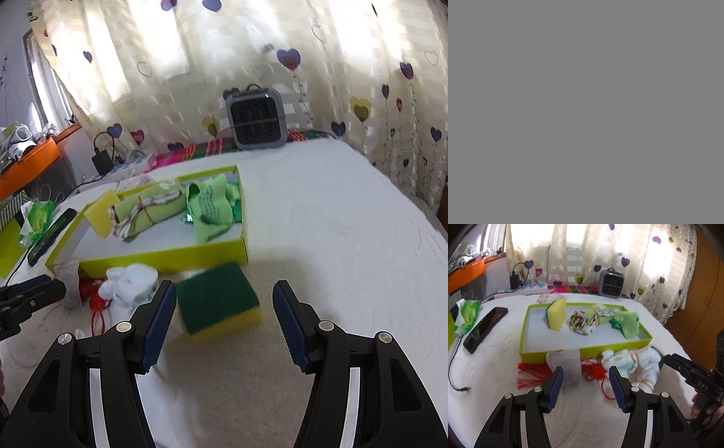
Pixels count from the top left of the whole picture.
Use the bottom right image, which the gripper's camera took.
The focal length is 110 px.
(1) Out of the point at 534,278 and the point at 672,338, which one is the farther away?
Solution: the point at 534,278
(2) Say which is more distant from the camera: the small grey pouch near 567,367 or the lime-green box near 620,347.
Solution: the lime-green box
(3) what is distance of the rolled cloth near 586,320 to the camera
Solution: around 206 millimeters
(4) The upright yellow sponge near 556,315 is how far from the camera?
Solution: around 201 millimeters
